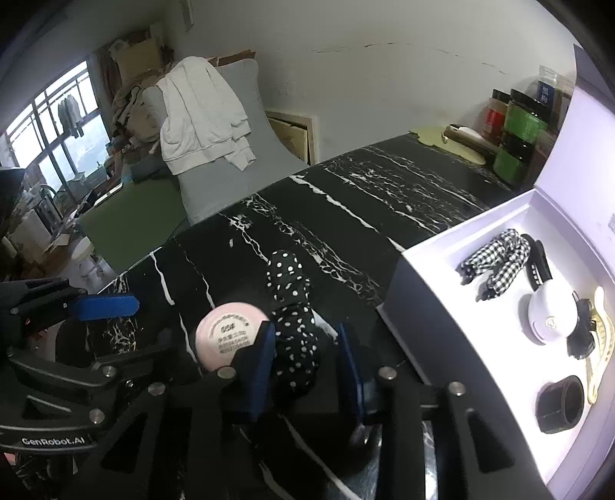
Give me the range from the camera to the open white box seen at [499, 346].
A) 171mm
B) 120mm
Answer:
B) 120mm
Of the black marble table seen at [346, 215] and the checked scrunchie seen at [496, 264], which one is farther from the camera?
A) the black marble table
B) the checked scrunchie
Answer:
A) the black marble table
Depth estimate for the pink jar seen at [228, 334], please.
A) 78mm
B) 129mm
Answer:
B) 129mm
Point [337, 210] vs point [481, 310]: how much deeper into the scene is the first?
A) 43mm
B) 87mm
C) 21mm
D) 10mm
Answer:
B) 87mm
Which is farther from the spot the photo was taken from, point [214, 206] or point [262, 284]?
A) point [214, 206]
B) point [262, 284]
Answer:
A) point [214, 206]
